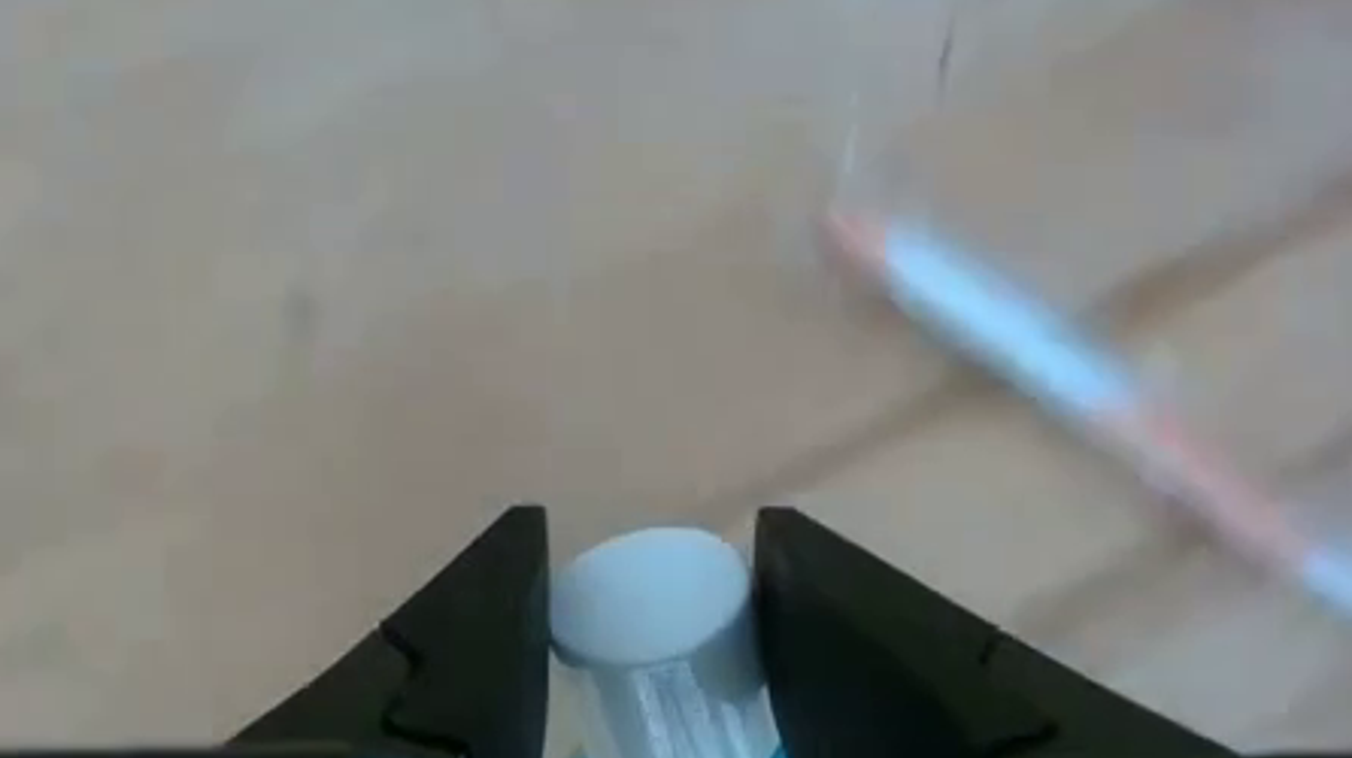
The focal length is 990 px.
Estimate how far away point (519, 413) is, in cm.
18.1
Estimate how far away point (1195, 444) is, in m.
0.196
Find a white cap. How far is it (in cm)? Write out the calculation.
Position in the image: (656, 647)
Edge pixels: (575, 682), (754, 651)
Size in pixels = sqrt((754 - 575)^2 + (682 - 651)^2) = 182 px
True size ≈ 1.8 cm
Distance = focal length * true size / size in pixels = 990 * 1.8 / 182 = 9.8 cm
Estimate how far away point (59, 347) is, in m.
0.172
